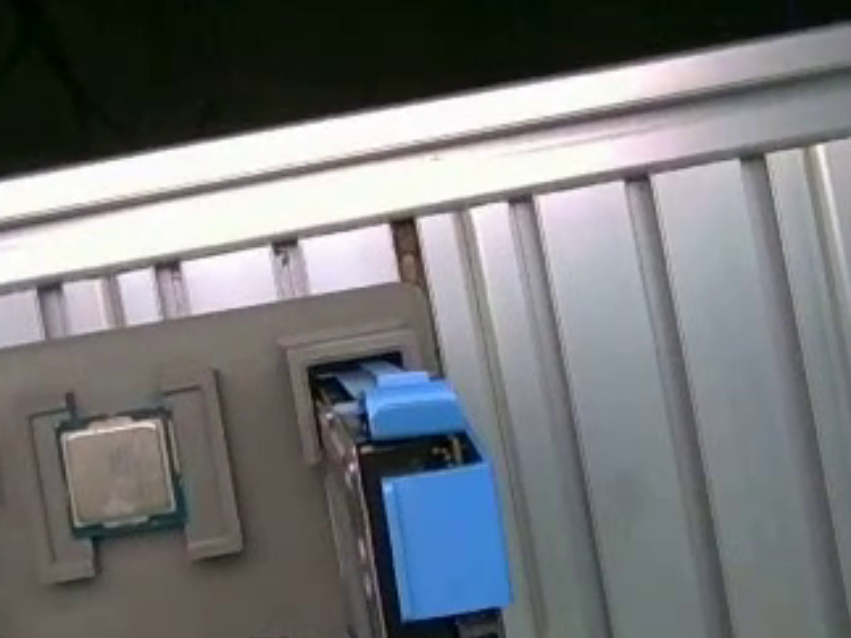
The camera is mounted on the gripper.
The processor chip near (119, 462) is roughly 0.033m across.
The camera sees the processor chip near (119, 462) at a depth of 0.326m.
